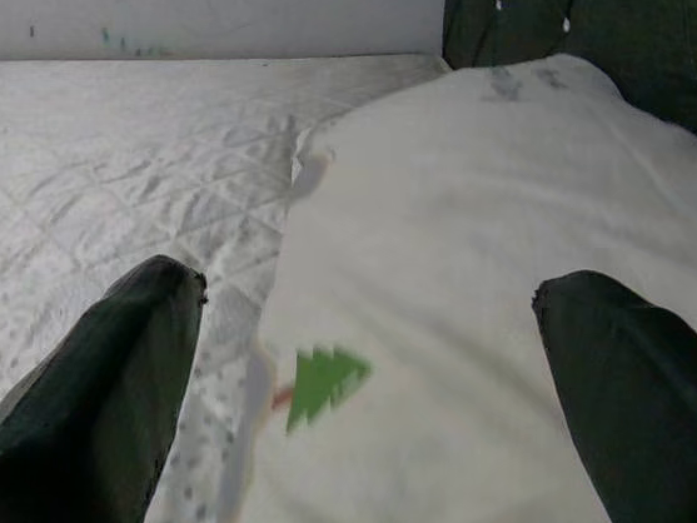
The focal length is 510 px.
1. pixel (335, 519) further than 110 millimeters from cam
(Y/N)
Y
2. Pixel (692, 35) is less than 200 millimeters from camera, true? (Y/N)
N
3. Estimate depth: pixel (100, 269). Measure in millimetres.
about 505 millimeters
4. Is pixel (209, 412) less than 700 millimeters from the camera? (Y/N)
Y
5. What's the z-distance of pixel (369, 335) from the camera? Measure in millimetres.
about 225 millimeters
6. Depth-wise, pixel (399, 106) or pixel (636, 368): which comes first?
pixel (636, 368)
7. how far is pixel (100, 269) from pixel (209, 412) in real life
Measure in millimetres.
about 229 millimeters
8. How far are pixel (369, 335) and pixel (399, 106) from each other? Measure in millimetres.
about 267 millimeters
